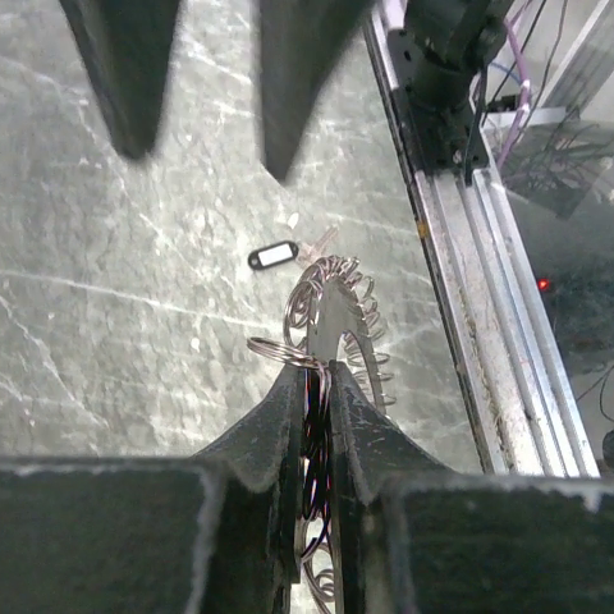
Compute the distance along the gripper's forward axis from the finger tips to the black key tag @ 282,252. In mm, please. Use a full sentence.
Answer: For the fingertips to be even with the black key tag @ 282,252, the arm must advance 263 mm.
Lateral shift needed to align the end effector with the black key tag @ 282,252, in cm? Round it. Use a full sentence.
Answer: The left-right offset of the black key tag @ 282,252 with respect to the end effector is 4 cm left.
